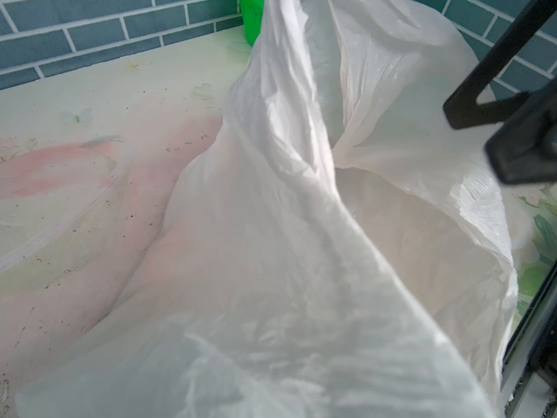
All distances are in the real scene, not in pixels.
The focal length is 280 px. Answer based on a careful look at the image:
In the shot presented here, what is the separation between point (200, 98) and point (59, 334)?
372 millimetres

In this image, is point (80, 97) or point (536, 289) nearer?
point (536, 289)

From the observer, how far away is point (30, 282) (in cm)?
29.5

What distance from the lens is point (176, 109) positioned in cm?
47.0

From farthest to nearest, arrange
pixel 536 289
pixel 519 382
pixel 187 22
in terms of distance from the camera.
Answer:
pixel 187 22
pixel 536 289
pixel 519 382

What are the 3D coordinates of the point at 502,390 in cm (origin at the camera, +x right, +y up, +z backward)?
(24.0, -18.1, -27.7)

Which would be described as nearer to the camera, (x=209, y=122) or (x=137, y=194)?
(x=137, y=194)

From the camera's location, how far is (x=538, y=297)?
1.130 ft

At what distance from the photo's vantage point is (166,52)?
561 millimetres

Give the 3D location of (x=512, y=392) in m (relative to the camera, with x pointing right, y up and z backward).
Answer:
(0.254, -0.185, -0.280)

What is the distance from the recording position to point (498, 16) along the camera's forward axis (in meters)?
0.503

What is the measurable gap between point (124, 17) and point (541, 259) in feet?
2.525

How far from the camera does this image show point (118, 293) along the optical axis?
0.971 ft

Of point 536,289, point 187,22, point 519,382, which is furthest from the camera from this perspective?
point 187,22

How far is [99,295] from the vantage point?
0.964 feet

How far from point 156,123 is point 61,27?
22.0cm

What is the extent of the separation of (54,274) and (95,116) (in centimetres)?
24.4

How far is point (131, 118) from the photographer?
447 mm

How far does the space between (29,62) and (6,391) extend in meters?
0.469

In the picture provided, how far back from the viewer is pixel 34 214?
34.1 centimetres

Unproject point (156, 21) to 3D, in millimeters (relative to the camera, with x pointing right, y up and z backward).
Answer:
(-233, 332, -567)

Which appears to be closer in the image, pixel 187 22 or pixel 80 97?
pixel 80 97

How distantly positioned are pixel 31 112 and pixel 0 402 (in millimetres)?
371
